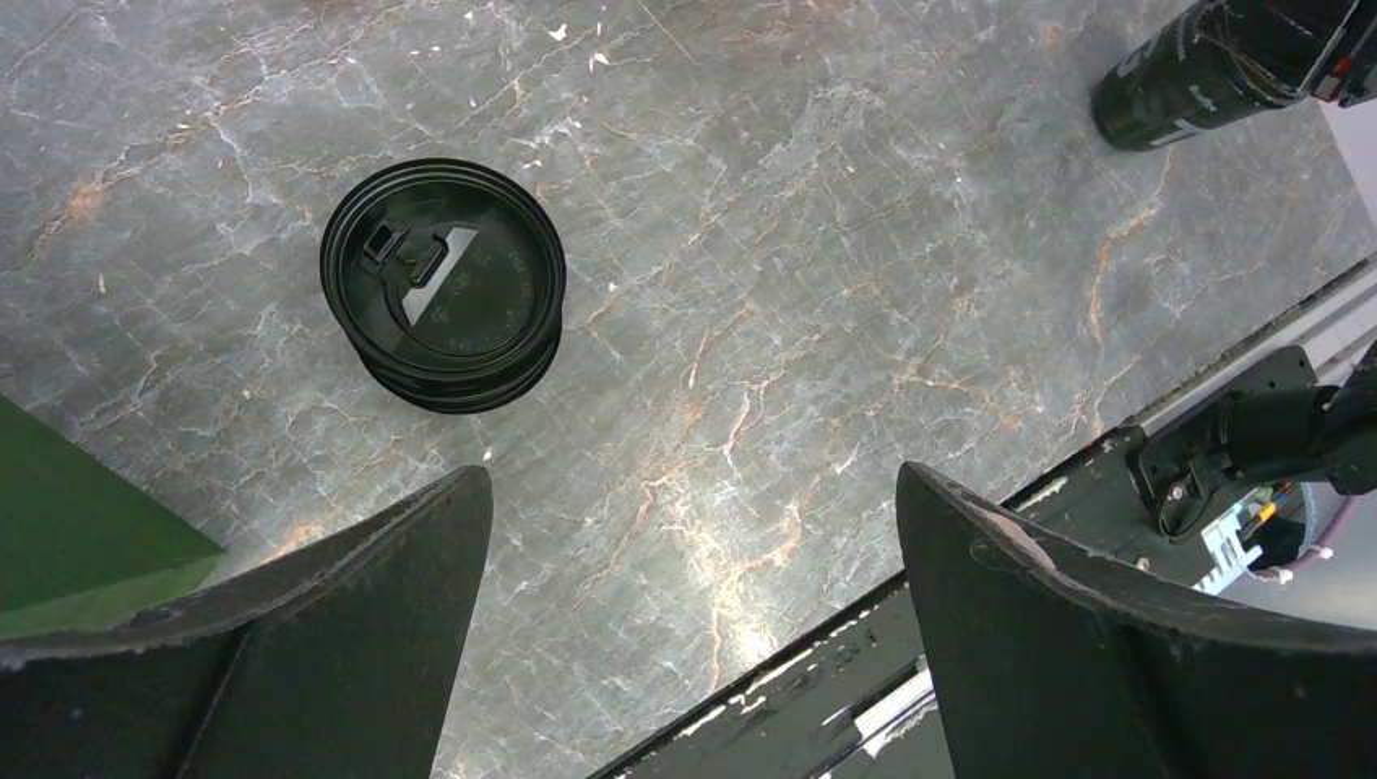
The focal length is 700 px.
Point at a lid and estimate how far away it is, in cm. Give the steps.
Position in the image: (442, 255)
Endpoints: (384, 171), (518, 395)
Apparent size = √((518 - 384)² + (395 - 171)²) = 261 px
Actual size ≈ 10.5 cm
Distance = focal length × actual size / apparent size = 700 × 10.5 / 261 = 28.2 cm
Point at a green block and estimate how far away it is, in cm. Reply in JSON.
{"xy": [103, 555], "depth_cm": 21.3}
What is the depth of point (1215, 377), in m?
0.505
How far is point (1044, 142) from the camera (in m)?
0.481
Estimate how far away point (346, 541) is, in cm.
10.1
